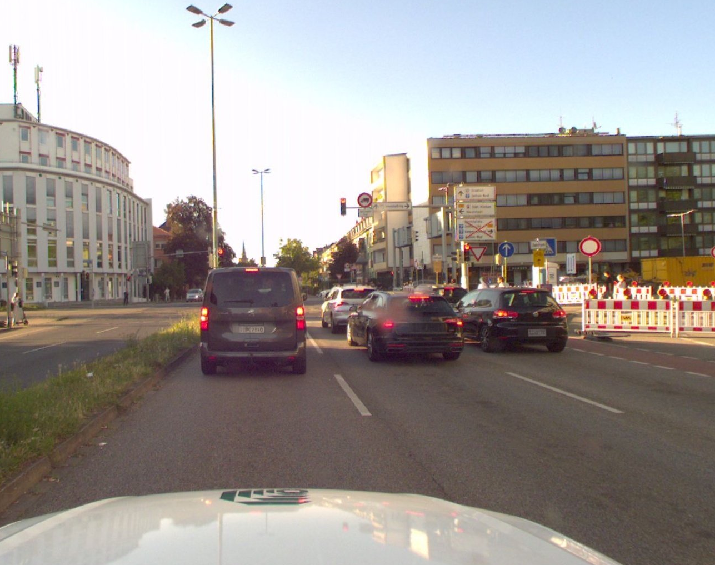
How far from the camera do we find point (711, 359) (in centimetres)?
1211

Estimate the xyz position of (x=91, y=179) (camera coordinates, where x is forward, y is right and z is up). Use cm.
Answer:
(6296, -3376, 1294)

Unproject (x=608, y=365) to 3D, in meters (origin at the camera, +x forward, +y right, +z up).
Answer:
(10.87, 4.39, -1.51)

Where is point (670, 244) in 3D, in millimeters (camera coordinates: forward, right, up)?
(72067, 35731, 4481)

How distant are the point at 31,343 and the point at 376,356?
37.9ft

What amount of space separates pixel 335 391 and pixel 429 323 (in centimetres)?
325

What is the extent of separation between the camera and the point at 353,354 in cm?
1236

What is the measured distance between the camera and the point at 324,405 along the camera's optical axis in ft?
22.8

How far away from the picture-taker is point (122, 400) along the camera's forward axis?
20.7 feet

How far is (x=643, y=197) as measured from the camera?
71.2 m

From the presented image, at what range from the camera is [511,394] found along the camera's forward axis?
802 cm

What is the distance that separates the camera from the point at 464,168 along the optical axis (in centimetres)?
6630

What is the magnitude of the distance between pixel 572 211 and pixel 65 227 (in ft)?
197

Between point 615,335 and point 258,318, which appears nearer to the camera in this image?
point 258,318

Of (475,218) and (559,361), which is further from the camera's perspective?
(475,218)

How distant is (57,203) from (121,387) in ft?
204

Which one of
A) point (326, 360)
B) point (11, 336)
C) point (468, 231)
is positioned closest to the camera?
point (326, 360)

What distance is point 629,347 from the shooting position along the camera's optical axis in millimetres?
14076

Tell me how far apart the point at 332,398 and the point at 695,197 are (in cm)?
7687

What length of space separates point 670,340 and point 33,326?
24.6 meters

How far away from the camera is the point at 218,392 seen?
7543mm

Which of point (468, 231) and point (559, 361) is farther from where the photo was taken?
point (468, 231)

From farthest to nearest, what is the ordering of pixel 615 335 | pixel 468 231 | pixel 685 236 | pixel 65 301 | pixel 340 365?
pixel 685 236, pixel 65 301, pixel 468 231, pixel 615 335, pixel 340 365
